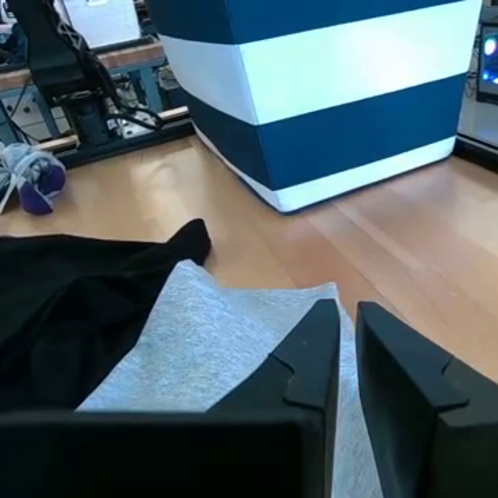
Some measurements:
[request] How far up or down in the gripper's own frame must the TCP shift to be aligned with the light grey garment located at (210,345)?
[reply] 0.083 m down
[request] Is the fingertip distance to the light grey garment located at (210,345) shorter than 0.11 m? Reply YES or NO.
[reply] NO
